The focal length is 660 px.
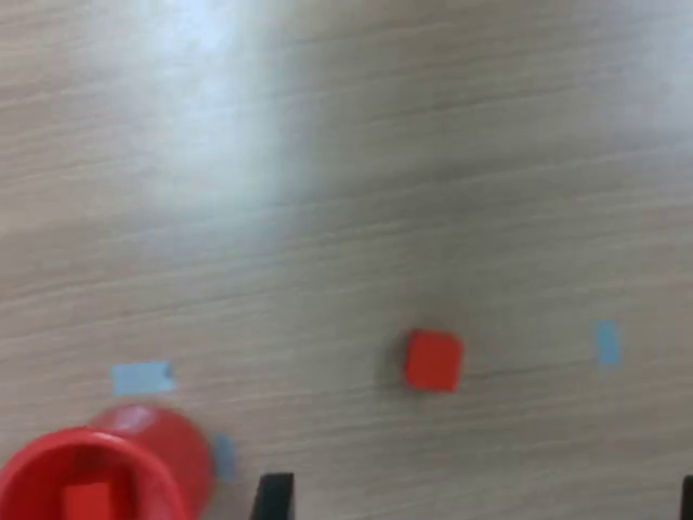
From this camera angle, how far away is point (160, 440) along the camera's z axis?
0.32 m

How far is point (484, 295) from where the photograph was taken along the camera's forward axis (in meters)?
0.36

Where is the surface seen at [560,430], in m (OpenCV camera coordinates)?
(0.117, 0.092, 0.362)

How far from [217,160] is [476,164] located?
0.14 meters

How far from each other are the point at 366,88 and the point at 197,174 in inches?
4.00

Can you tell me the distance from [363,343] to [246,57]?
0.543 feet

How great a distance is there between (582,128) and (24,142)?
0.974 ft

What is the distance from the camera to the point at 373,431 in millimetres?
365

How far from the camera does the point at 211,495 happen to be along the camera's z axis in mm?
363

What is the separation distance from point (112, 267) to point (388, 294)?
0.15 metres

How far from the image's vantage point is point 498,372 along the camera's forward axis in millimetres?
361

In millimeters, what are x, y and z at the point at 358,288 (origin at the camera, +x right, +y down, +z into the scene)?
(7, 15, 359)

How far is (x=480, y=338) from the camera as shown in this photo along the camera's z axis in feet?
1.18

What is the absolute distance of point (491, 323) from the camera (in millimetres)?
359

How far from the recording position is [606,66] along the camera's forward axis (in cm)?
34.8

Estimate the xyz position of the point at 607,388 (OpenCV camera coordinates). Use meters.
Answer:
(0.141, 0.068, 0.360)

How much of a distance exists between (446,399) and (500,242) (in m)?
0.09

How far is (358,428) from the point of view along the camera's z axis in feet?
1.20
